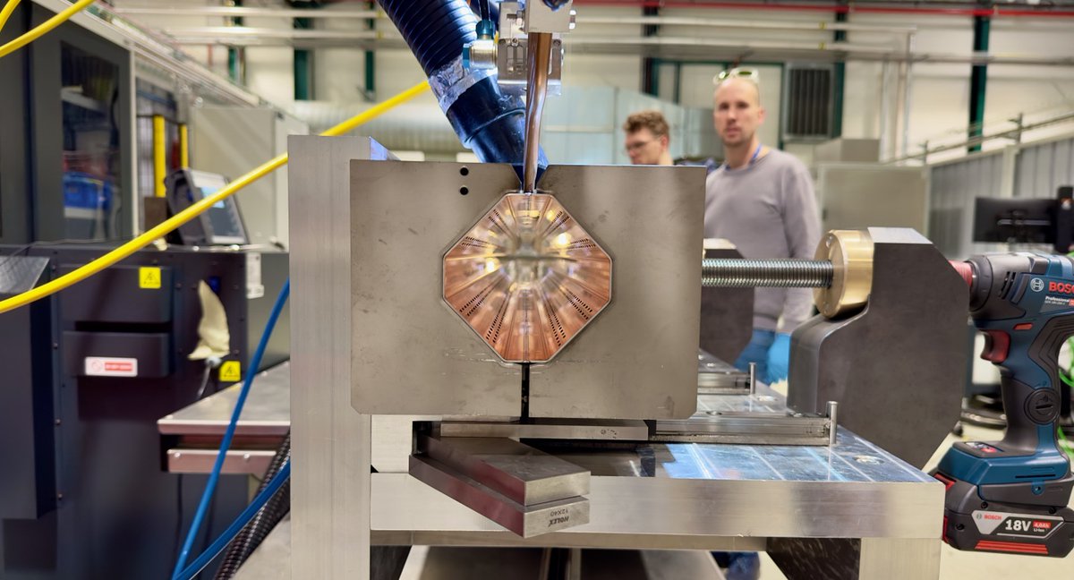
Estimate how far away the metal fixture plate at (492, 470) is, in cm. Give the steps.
Edges: (423, 434), (579, 496)
True span: about 11.4 cm
Span in pixels = sqrt((579 - 423)^2 + (496 - 434)^2) = 168 px
Focal length: about 620 px
Depth = focal length * true span / span in pixels = 620 * 11.4 / 168 = 42.1 cm
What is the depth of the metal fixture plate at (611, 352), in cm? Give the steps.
Edges: (351, 288), (701, 288)
True span: about 25.7 cm
Span in pixels = 701 - 351 = 350 px
Depth = focal length * true span / span in pixels = 620 * 25.7 / 350 = 45.5 cm
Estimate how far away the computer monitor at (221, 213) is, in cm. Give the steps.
Edges: (167, 177), (248, 243)
True span: about 26.9 cm
Span in pixels = sqrt((248 - 167)^2 + (243 - 177)^2) = 104 px
Depth = focal length * true span / span in pixels = 620 * 26.9 / 104 = 160.4 cm
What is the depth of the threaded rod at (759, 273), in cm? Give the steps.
Edges: (701, 272), (833, 273)
True span: about 15.1 cm
Span in pixels = sqrt((833 - 701)^2 + (273 - 272)^2) = 132 px
Depth = focal length * true span / span in pixels = 620 * 15.1 / 132 = 70.9 cm
